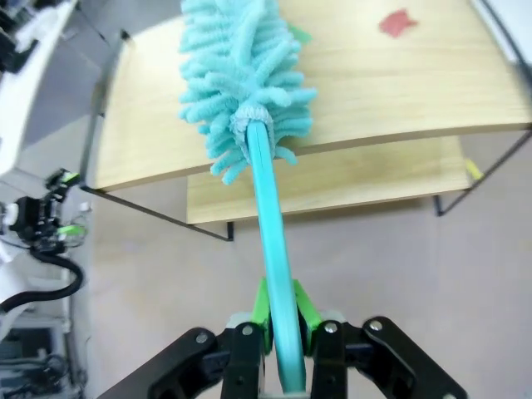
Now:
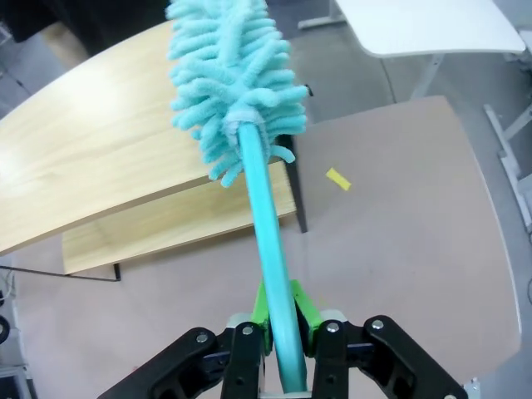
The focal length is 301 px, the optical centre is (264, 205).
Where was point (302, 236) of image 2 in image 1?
[436, 219]
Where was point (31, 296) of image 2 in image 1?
[111, 244]
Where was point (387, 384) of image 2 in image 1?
on the gripper
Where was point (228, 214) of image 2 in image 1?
[403, 180]
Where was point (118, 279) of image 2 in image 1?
[232, 239]
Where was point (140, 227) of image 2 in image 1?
[300, 179]
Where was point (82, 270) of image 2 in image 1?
[214, 219]
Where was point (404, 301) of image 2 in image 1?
[514, 298]
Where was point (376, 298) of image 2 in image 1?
[492, 290]
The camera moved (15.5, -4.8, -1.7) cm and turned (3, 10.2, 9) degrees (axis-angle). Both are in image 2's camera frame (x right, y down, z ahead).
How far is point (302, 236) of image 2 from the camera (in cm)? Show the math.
Match in image 1: (436, 219)
Lens distortion: too large to triangulate
Depth by eye ~ 54.0 cm
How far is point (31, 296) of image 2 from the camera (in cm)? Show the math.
Match in image 1: (111, 244)
Lens distortion: too large to triangulate
Depth by eye ~ 59.5 cm
